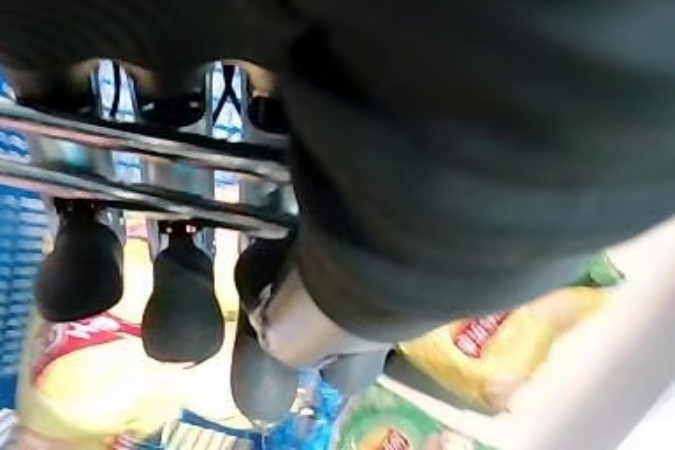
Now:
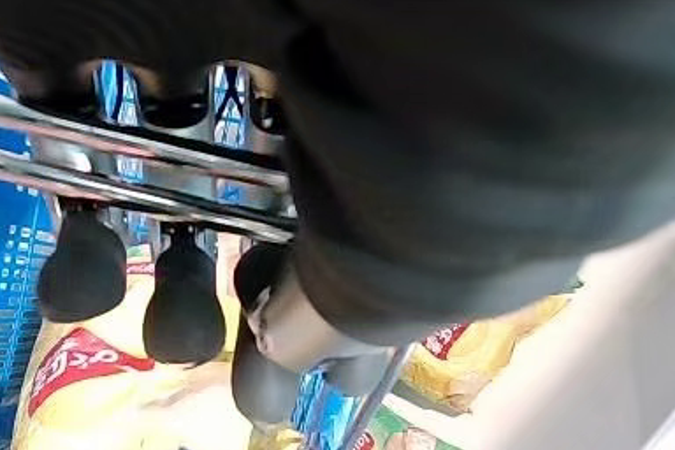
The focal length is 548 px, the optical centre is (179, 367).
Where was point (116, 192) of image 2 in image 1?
moved
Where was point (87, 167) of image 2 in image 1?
moved
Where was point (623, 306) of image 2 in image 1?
[667, 299]
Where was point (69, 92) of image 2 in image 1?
on the gripper
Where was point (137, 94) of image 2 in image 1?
on the gripper
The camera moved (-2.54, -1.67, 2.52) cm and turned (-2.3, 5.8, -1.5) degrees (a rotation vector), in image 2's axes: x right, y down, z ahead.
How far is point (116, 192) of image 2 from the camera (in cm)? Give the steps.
In image 1: it moved, so can't triangulate
Estimated depth: about 11.5 cm
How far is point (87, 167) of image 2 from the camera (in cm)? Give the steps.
In image 1: it moved, so can't triangulate
Estimated depth: about 11.5 cm
